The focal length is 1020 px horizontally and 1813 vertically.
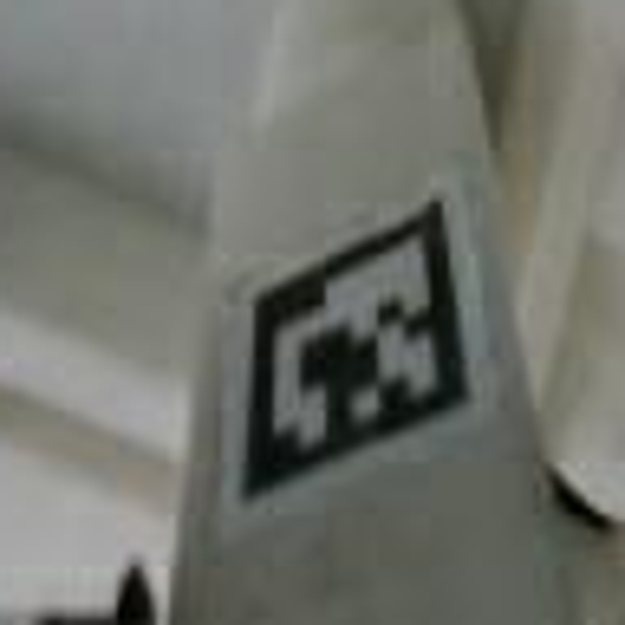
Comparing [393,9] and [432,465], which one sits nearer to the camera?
[432,465]

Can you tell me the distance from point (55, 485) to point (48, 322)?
0.57 inches

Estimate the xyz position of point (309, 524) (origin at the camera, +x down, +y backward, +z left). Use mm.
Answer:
(10, -84, 0)

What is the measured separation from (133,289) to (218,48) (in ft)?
0.074

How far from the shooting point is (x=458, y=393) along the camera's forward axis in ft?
0.284

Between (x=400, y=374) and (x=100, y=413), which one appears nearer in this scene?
(x=400, y=374)

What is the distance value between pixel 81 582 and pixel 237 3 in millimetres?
51

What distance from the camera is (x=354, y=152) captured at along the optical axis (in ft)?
0.366

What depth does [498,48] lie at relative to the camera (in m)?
0.145

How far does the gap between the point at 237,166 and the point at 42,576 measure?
50mm

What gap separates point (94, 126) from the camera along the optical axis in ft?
0.489

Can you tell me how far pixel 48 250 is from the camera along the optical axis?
0.141 metres

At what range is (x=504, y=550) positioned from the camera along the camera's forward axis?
76 millimetres

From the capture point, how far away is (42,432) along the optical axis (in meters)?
0.142

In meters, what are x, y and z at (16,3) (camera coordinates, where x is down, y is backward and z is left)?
(-0.024, -0.144, 0.042)

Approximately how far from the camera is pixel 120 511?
144 mm

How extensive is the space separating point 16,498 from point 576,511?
8.9 centimetres

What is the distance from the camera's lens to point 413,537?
80 millimetres

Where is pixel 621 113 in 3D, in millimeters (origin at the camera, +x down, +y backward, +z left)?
(-14, -124, -38)

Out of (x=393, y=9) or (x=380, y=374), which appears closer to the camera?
(x=380, y=374)
